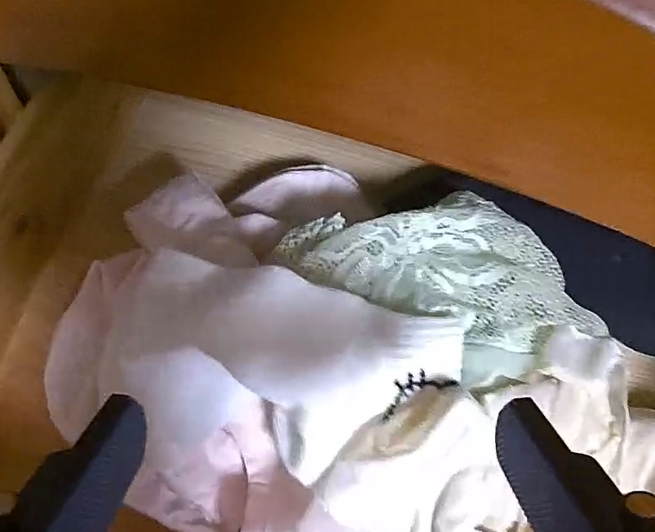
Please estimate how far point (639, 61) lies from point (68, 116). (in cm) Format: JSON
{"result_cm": 21}
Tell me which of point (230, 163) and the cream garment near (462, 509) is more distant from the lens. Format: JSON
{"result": "point (230, 163)"}
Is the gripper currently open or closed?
The gripper is open, with its two dark fingers set well apart.
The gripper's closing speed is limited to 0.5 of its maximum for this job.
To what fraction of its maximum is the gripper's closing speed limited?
The closing speed is limited to 0.5 of its maximum.
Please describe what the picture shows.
The picture shows a gripper above a wooden drawer or similar compartment holding a loose pile of pale pink, white, cream and light green lace fabric items.
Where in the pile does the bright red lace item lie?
The lace item is pale green, not red; it lies toward the upper right of the pile.
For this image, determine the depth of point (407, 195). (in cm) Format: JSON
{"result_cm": 24}
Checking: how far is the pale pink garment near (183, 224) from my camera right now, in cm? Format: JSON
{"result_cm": 18}
